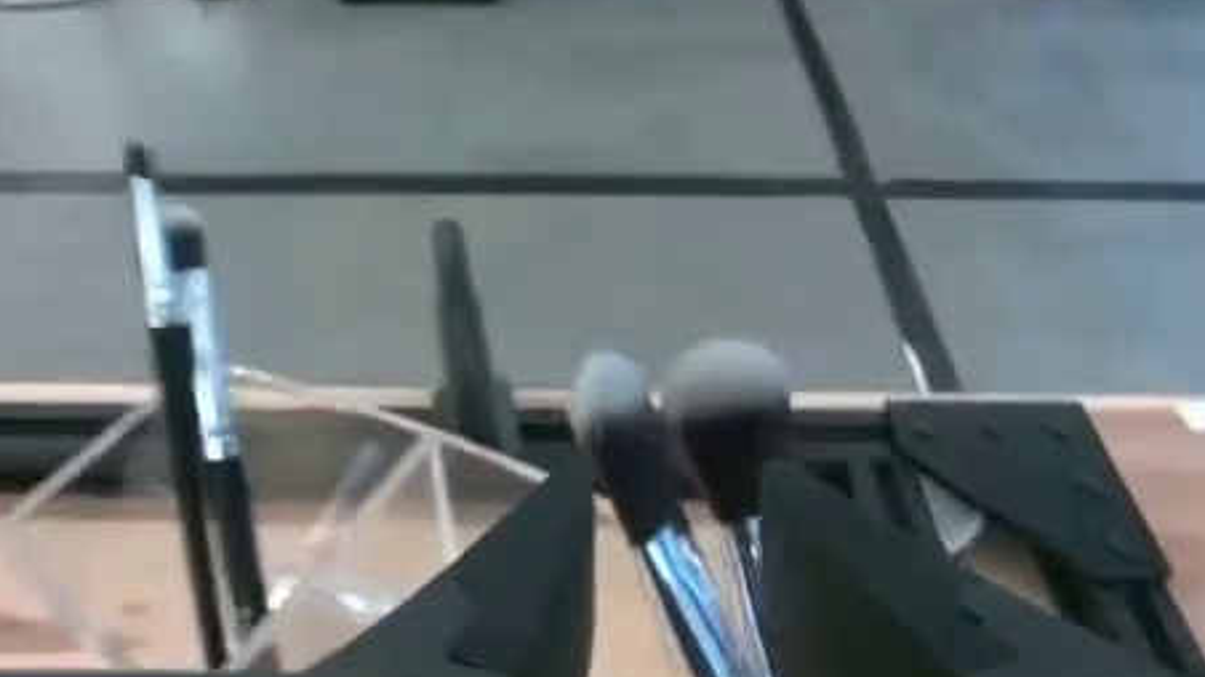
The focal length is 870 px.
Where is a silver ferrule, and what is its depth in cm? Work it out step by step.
Pixel: (214, 417)
Edges: (195, 269), (221, 456)
Size in pixels = √((221 − 195)² + (456 − 269)²) = 189 px
Actual size ≈ 4.0 cm
Distance from the camera = focal length × actual size / size in pixels = 870 × 4.0 / 189 = 18.4 cm
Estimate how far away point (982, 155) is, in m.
1.959
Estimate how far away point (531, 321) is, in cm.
153.8
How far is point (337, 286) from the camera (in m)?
1.597
